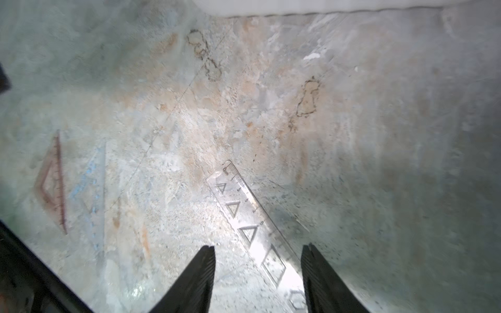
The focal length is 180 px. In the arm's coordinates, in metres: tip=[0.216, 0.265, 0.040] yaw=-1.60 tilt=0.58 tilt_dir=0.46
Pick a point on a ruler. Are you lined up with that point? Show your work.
Ruler: at (268, 248)
Going straight down, the gripper lands at: (271, 228)
Error right in the picture ≈ -0.003 m
Error up in the picture ≈ -0.014 m
Picture right, in the arm's axes = (cos(yaw), sin(yaw)) = (cos(-1.60), sin(-1.60)) = (-0.029, -1.000)
Picture up, in the arm's axes = (-sin(yaw), cos(yaw)) = (1.000, -0.029)
Move = error right · picture right + error up · picture up = -0.003 · (-0.029, -1.000) + (-0.014) · (1.000, -0.029) = (-0.014, 0.003) m
Target = tip + move = (0.216, 0.265) + (-0.014, 0.003) = (0.202, 0.268) m
Length of the move = √((-0.014)² + 0.003²) = 0.014 m
Lined up (within 0.02 m)? 0.014 < 0.02, so yes
